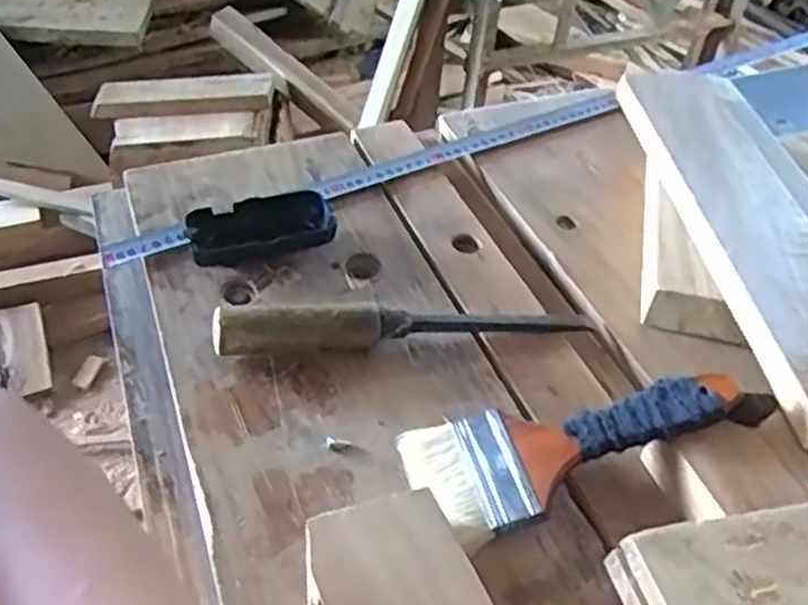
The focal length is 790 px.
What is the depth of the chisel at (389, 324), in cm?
52.0
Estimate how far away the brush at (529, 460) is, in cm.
43.9
